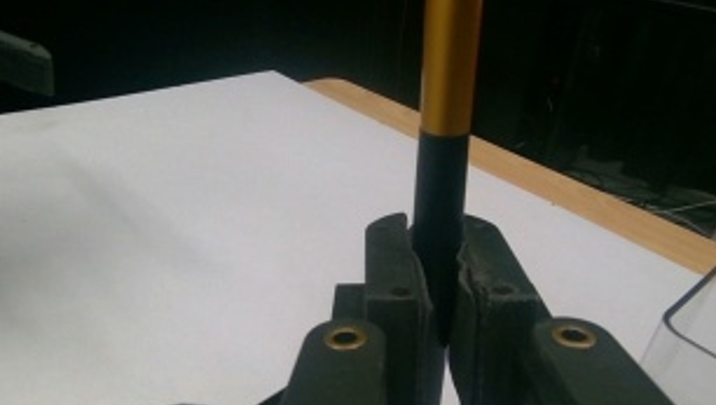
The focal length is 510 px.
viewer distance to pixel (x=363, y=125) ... 52 centimeters
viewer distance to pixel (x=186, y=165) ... 42 centimeters
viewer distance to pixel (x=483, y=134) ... 164 centimeters
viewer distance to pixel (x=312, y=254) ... 33 centimeters
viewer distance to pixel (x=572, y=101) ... 147 centimeters
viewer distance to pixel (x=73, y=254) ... 31 centimeters
